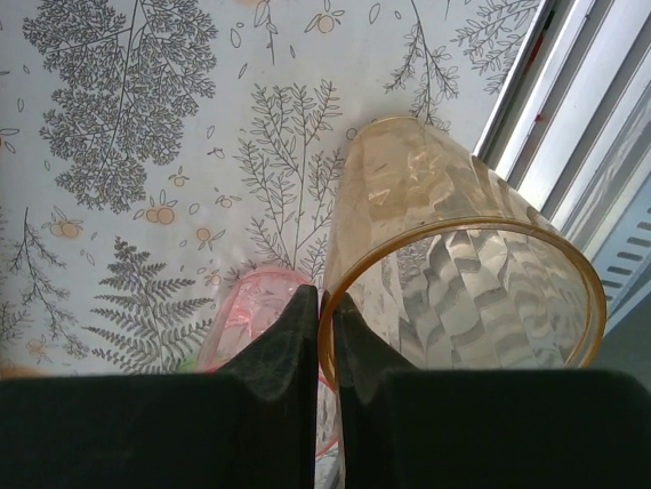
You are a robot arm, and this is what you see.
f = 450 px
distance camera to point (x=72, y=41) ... 21.1 centimetres
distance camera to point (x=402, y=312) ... 18.9 centimetres
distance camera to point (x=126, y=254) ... 27.6 centimetres
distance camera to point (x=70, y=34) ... 21.0 centimetres
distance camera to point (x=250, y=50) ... 21.6 centimetres
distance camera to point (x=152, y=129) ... 23.5 centimetres
